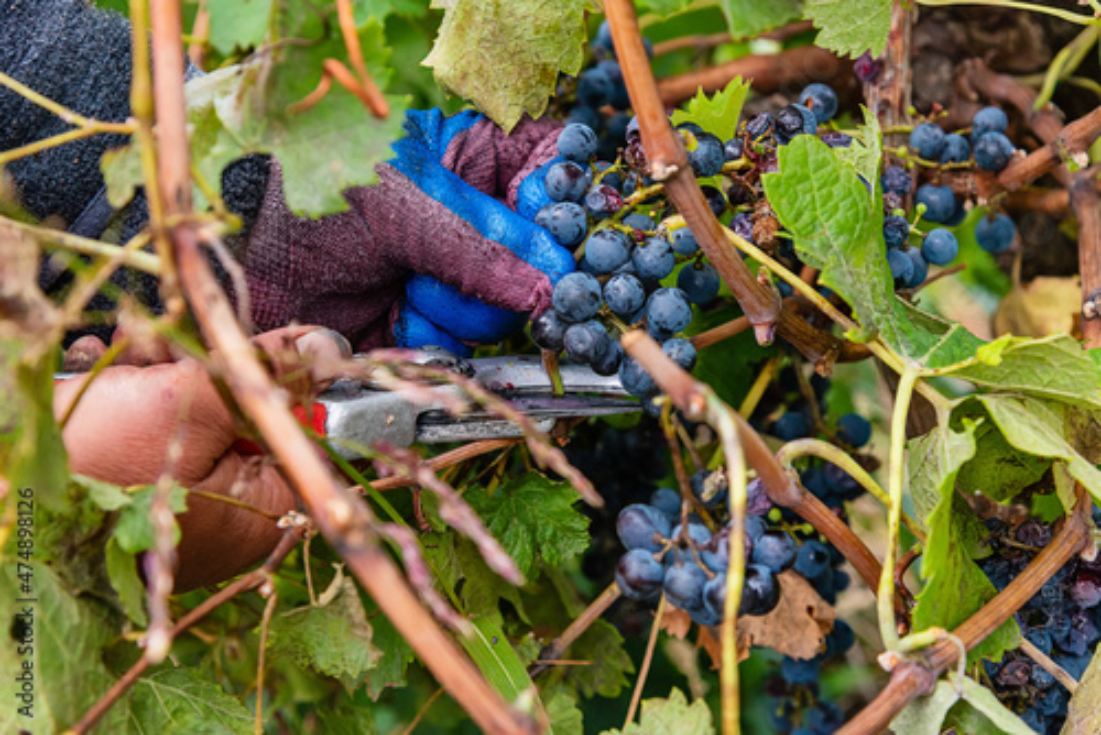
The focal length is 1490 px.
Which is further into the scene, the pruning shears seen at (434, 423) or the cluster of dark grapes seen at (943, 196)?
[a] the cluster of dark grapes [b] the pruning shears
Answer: a
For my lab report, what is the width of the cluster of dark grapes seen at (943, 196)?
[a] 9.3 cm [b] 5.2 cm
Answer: b
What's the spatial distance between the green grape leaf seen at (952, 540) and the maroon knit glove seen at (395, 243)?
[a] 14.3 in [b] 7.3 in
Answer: b
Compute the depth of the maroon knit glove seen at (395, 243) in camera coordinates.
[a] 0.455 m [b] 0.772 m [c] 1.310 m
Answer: a
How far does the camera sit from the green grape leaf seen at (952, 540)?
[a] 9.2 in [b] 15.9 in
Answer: b
